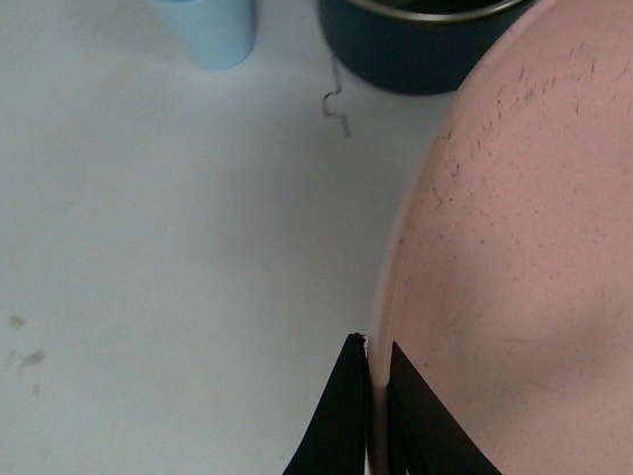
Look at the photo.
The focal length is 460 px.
Prompt: Which sits closer to the camera, the blue cup seen at (200, 7) or the surface at (5, 108), in this frame?
Response: The blue cup seen at (200, 7).

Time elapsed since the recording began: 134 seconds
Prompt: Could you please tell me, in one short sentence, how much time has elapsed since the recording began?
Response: 134 seconds have elapsed since the recording began.

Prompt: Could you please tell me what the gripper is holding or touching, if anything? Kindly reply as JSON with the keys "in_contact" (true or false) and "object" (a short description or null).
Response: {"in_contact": true, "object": "rim of a large pink dish"}

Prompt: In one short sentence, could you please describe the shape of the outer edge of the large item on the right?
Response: Its outer edge is a smooth, rounded curve.

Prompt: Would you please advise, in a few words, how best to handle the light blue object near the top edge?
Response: Grip its sides gently, keeping it upright.

